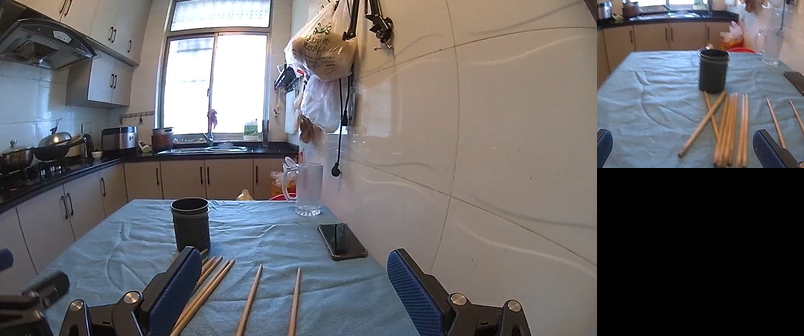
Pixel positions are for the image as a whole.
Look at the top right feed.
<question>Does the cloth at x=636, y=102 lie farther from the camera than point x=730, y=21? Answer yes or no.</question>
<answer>no</answer>
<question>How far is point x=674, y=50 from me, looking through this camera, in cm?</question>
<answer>168.8 cm</answer>
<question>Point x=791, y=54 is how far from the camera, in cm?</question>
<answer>79.3 cm</answer>
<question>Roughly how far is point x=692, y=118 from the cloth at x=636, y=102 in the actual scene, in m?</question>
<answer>0.146 m</answer>
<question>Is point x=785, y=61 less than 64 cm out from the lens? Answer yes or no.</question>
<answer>no</answer>
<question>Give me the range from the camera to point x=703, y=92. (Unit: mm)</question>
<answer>445 mm</answer>
